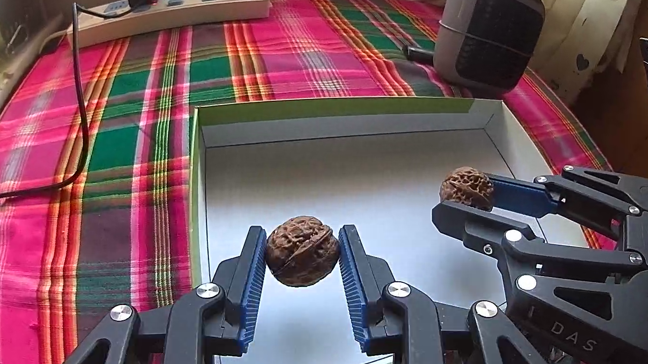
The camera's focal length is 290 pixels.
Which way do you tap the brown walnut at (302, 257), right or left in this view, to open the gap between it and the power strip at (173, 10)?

right

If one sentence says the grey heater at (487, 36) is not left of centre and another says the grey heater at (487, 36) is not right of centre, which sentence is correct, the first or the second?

the first

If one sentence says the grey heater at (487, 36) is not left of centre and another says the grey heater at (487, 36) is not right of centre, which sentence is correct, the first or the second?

the first

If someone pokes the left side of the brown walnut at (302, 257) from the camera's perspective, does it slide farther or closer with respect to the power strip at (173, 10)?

farther

